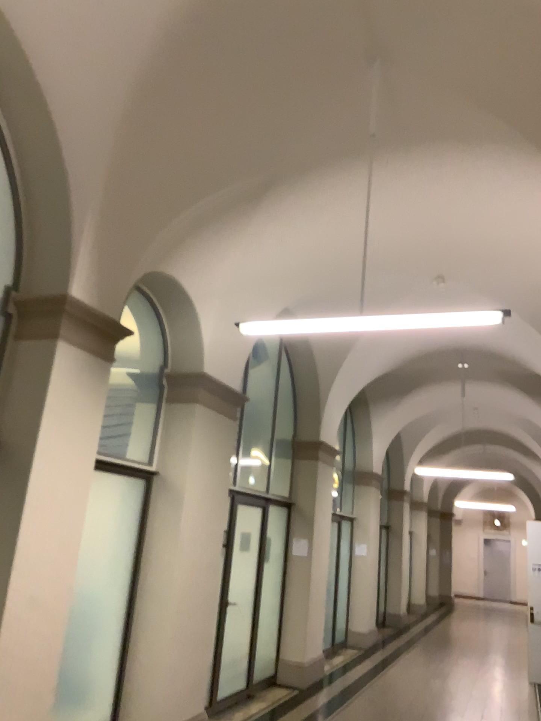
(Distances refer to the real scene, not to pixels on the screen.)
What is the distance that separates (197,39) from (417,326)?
82.2 inches

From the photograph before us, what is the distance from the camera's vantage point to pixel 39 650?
11.1ft

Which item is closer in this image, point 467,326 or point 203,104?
point 467,326

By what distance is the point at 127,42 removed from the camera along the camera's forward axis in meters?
3.41

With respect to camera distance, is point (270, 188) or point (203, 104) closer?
point (203, 104)

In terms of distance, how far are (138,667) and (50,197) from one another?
354 centimetres

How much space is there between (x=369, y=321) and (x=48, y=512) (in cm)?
215

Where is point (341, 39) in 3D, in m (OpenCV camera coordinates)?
(0.44, -1.91, 3.68)

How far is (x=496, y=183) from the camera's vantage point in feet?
15.1

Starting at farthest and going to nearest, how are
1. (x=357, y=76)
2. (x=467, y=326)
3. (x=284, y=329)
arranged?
(x=357, y=76) > (x=284, y=329) > (x=467, y=326)

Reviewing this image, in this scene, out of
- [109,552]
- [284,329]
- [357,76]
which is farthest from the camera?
[109,552]

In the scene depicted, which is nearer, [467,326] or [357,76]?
[467,326]

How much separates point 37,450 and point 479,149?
11.9 ft

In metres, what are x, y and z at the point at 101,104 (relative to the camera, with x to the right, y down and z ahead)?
(-0.99, -1.46, 3.56)

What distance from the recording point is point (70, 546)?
11.7ft

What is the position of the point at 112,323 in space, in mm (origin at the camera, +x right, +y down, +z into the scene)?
(-1037, -191, 4004)

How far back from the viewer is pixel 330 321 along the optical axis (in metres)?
3.51

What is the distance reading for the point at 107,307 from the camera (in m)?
3.96

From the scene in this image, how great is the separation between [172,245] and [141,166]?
2.66ft

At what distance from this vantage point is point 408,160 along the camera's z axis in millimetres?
4770

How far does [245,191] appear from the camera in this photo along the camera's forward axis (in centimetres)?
475

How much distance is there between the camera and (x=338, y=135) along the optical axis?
4508 mm

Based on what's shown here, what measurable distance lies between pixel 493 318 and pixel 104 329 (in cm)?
238
